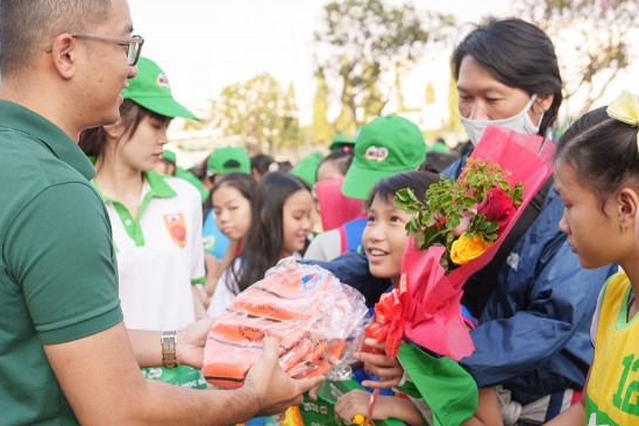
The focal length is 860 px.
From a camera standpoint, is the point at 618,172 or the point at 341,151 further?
the point at 341,151

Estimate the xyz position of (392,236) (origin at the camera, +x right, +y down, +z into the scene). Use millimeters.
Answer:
(266, 87, 3108)

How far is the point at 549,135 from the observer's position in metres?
3.31

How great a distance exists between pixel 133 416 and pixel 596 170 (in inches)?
53.1

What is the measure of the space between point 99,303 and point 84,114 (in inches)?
23.4

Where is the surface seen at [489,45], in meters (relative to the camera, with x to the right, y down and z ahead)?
(0.65, -0.64, 3.32)

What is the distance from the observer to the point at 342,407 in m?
2.80

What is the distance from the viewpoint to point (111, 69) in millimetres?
2248

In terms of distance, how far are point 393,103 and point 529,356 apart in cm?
2466

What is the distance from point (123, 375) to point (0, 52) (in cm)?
91

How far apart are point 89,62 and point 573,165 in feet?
4.31

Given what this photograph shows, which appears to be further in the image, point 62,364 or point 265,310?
point 265,310

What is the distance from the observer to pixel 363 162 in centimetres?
480

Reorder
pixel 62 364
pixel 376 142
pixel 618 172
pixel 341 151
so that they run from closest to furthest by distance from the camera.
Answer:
pixel 62 364, pixel 618 172, pixel 376 142, pixel 341 151

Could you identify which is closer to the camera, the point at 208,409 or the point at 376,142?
the point at 208,409

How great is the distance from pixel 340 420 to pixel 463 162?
40.0 inches

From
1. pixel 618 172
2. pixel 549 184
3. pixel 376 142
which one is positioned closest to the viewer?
pixel 618 172

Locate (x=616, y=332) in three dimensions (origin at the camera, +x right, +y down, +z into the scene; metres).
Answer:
(0.79, 0.32, 2.30)

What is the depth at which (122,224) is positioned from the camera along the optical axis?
3621mm

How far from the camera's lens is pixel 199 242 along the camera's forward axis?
157 inches

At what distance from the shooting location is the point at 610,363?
2.27m

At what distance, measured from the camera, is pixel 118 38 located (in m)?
2.25

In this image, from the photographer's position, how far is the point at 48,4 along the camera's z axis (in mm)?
2176
